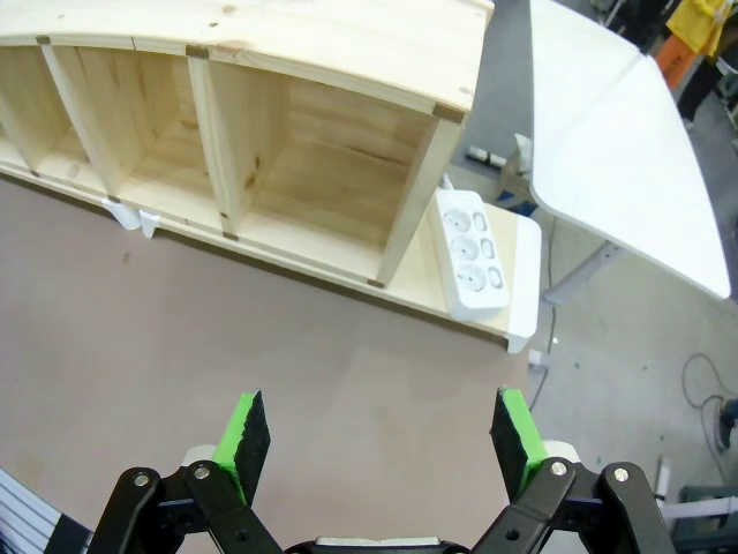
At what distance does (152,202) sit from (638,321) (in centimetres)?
211.7

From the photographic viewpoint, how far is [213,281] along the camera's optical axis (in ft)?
1.753

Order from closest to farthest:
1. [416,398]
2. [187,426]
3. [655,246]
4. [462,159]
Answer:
[187,426]
[416,398]
[655,246]
[462,159]

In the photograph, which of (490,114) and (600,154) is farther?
(490,114)

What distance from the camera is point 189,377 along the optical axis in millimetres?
474

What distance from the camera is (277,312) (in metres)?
0.531

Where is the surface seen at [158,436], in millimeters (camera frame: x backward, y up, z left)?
(-436, -182, 253)

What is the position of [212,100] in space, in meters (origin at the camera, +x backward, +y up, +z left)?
(-0.313, 0.155, 0.133)

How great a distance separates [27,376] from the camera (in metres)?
0.422

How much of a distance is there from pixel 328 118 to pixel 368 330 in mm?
287

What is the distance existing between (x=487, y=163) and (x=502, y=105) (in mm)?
518

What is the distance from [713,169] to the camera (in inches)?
104.84

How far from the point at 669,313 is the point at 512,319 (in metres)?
1.975

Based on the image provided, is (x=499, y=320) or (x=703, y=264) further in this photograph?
(x=703, y=264)

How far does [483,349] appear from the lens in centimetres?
55.7

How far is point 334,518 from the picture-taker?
0.432m

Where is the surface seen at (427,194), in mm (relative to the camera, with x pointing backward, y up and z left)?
(-348, 77, -49)

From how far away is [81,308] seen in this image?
481 mm

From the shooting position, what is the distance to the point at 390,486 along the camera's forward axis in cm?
45.9

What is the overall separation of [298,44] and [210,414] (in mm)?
406

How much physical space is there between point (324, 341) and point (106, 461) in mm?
322

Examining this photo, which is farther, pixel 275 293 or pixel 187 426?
pixel 275 293

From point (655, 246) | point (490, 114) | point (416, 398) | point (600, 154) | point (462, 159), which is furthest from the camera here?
point (490, 114)
